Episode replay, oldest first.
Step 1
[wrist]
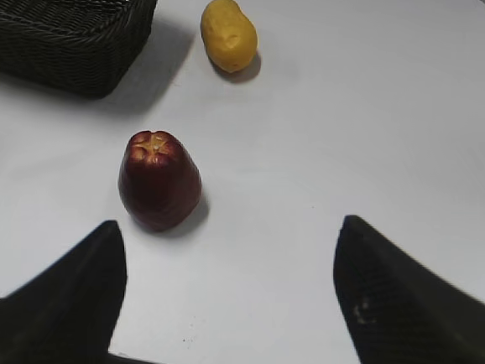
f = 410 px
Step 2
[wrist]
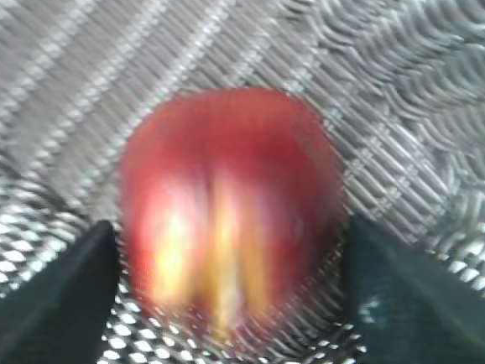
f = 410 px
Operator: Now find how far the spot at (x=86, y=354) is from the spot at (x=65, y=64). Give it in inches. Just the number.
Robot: 4.4
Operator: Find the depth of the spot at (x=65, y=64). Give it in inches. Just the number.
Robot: 6.3
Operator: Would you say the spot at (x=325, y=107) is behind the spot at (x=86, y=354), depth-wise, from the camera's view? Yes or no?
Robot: Yes.
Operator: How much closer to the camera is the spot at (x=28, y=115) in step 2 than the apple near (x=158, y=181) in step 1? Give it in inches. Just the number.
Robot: 6.4
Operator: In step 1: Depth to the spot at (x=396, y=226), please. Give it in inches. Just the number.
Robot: 15.2
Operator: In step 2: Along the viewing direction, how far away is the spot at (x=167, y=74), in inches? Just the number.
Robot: 6.4
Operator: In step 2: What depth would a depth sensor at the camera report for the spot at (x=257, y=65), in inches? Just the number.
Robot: 6.4
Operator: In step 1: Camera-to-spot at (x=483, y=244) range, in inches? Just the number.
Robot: 14.8
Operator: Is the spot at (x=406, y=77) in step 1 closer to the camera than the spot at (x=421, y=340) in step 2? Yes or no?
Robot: No.
